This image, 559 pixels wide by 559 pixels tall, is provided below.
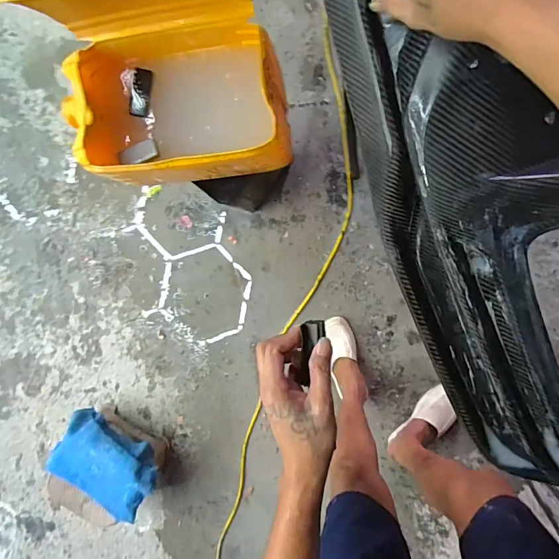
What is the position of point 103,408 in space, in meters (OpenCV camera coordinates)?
(-0.592, 0.431, 1.344)

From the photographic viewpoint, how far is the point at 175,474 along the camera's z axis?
4.444 ft

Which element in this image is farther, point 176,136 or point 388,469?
point 388,469

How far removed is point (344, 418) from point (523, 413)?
55.1 cm

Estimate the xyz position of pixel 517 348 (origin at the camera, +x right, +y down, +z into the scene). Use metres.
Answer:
(0.241, 0.069, 0.390)

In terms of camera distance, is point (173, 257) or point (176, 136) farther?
point (173, 257)

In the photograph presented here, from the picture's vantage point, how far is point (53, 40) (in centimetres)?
130.5

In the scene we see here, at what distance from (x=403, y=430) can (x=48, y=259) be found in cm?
125.7

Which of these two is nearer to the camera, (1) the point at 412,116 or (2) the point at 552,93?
(2) the point at 552,93

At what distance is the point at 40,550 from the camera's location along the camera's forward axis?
4.857 feet

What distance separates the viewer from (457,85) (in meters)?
0.33

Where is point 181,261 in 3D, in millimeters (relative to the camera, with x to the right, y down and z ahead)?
(-319, -60, 1261)

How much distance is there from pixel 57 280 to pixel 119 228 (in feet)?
0.95

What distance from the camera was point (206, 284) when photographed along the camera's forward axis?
125.3cm

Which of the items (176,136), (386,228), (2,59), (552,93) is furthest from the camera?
(2,59)

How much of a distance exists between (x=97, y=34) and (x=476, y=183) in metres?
0.70

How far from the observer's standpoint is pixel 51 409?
140.1 centimetres

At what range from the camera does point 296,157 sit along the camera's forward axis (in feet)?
3.82

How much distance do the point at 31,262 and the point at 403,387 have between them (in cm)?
128.9

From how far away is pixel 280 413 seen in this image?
37.8 centimetres

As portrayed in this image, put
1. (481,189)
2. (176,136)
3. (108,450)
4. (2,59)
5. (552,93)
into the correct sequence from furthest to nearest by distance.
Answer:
(2,59)
(108,450)
(176,136)
(481,189)
(552,93)

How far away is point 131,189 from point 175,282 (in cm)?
32.5

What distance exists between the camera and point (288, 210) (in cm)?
118.7
